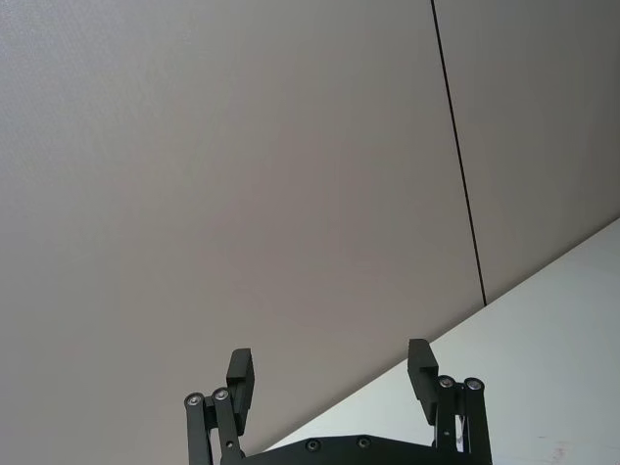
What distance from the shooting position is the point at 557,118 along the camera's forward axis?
591 mm

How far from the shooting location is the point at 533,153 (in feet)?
1.881

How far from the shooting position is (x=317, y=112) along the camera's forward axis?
39.1cm

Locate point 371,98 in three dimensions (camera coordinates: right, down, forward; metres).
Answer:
(0.067, -0.146, 0.419)

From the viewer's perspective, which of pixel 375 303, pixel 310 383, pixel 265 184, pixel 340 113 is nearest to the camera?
pixel 265 184

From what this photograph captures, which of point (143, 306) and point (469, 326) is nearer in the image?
point (143, 306)

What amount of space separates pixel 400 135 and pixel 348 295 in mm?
194

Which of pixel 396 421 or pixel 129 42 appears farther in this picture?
pixel 396 421

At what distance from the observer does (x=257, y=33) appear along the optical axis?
349 mm

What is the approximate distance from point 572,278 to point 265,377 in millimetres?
392

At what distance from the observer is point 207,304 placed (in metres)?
0.366

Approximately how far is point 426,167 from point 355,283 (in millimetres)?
168

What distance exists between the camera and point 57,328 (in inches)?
12.11

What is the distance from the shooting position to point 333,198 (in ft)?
1.362

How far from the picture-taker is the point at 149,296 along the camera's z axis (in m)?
0.339

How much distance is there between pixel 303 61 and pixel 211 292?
240 millimetres

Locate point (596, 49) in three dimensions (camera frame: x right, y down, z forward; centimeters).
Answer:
(45.6, -29.1, 61.1)

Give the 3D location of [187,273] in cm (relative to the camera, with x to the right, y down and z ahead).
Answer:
(-11.2, 3.8, 35.2)

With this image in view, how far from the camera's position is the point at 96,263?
315mm

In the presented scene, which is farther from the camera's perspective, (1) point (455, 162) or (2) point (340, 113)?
(1) point (455, 162)

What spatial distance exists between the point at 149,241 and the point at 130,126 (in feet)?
0.316

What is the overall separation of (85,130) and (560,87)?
0.639 metres

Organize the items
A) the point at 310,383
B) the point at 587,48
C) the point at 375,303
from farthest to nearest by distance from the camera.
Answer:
the point at 587,48 → the point at 375,303 → the point at 310,383
